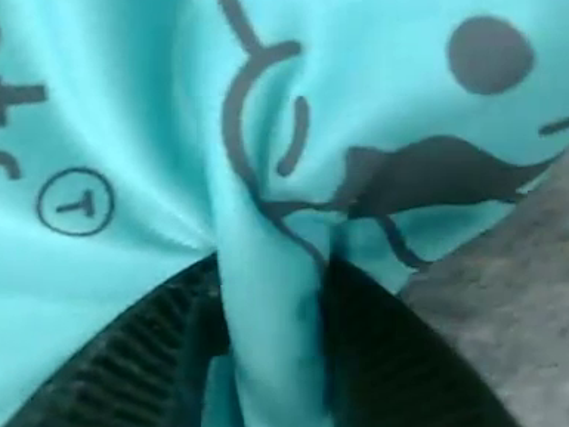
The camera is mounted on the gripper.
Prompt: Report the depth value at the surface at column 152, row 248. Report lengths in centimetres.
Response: About 12.5 centimetres.

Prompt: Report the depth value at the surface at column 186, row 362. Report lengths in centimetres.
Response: About 10.3 centimetres.

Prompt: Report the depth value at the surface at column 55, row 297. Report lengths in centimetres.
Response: About 13.0 centimetres.

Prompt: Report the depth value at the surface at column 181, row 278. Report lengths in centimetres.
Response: About 11.9 centimetres.

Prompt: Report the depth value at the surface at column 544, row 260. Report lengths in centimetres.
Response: About 11.3 centimetres.

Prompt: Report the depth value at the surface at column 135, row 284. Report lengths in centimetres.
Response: About 12.8 centimetres.

